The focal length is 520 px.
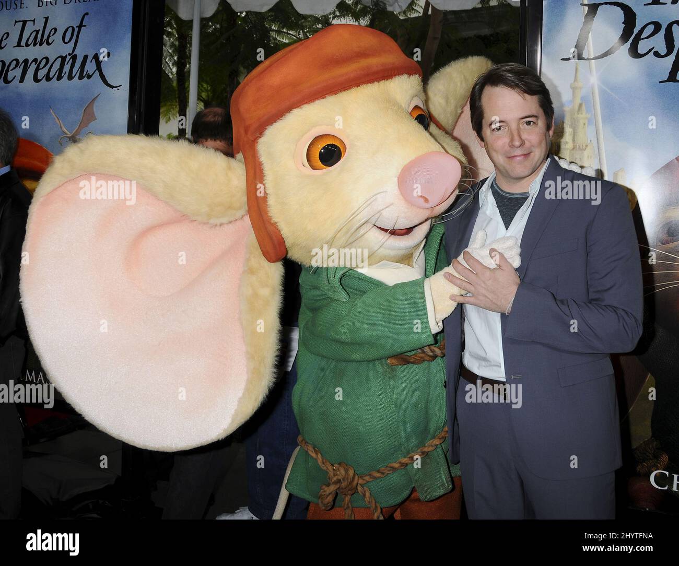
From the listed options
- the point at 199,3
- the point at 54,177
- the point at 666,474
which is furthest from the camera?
the point at 199,3

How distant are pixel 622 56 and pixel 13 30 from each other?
3057 millimetres

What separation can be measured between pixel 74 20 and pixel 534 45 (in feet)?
7.59

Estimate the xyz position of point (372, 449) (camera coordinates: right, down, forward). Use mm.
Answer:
(110, 555, 1727)

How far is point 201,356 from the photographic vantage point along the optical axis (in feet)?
5.55

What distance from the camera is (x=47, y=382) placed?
125 inches

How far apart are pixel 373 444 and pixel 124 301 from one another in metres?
0.93

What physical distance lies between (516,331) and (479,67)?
1168 millimetres

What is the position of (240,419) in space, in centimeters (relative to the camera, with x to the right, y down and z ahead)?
(-32, 44, 165)

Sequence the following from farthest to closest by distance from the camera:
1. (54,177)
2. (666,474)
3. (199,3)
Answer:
(199,3) → (666,474) → (54,177)

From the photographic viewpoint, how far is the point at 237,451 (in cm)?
352

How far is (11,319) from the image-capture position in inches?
92.0

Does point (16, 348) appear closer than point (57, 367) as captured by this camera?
No

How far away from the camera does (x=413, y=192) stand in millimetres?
1494

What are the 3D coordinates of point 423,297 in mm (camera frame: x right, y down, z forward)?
(254, 45, 1562)

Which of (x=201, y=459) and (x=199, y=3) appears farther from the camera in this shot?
(x=199, y=3)

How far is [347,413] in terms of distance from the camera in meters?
1.73

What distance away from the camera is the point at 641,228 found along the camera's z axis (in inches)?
92.7

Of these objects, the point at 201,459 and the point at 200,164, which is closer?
the point at 200,164

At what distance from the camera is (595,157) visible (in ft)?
7.59

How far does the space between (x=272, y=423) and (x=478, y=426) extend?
1.03m

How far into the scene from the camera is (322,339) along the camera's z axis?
68.6 inches
